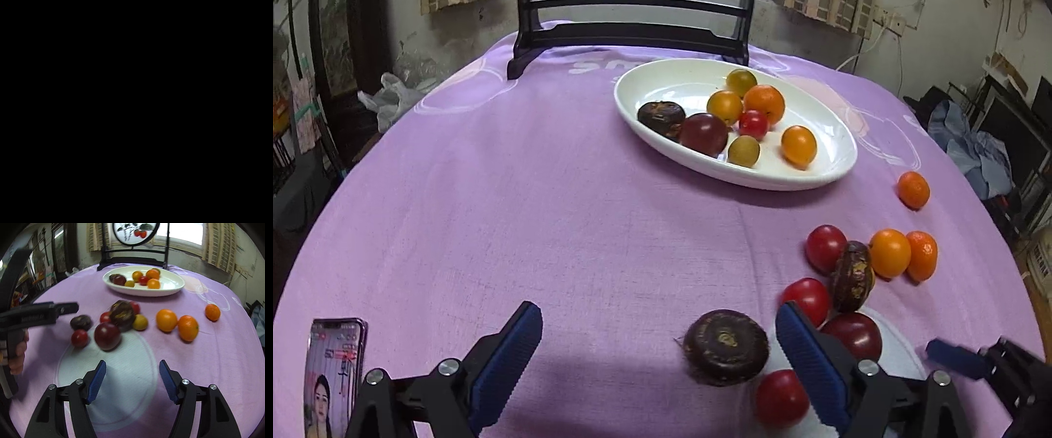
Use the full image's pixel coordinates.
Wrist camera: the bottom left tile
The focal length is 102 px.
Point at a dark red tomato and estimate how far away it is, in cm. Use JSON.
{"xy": [107, 336], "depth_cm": 13.2}
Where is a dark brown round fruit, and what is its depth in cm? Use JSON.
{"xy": [80, 322], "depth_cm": 15.7}
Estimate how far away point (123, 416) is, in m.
0.092
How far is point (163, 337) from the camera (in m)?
0.166
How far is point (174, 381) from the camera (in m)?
0.077
